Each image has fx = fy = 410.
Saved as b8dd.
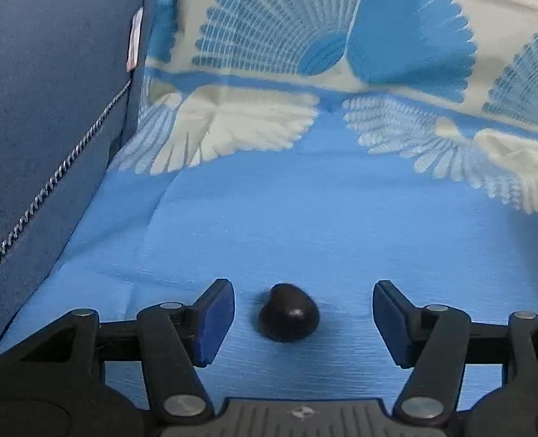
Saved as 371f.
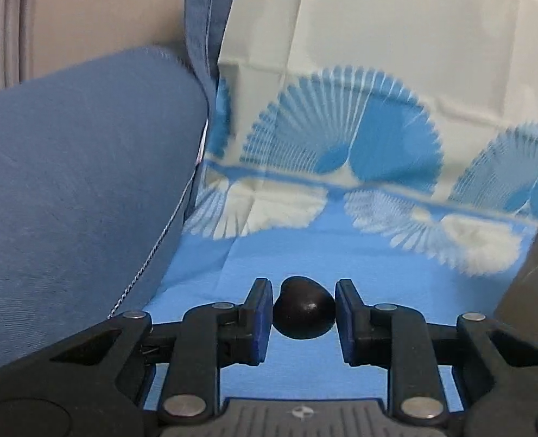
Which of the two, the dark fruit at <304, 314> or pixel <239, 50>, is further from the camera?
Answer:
pixel <239, 50>
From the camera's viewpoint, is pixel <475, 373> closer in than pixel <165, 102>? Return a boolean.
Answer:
true
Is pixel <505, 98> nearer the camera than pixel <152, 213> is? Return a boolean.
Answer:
false
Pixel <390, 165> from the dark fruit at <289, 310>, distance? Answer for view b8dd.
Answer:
~18.1 cm
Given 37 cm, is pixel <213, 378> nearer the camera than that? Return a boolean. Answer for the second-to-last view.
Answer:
true
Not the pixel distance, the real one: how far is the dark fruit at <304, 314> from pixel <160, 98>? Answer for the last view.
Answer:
~33.7 cm
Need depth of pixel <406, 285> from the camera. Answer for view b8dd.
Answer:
~22.7 cm
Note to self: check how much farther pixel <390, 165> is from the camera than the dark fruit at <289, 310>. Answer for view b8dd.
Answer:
~13.1 cm
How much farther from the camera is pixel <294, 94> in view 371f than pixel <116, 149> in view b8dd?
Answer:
18.4 cm
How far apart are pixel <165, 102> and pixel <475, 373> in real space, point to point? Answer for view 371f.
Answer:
~39.5 cm
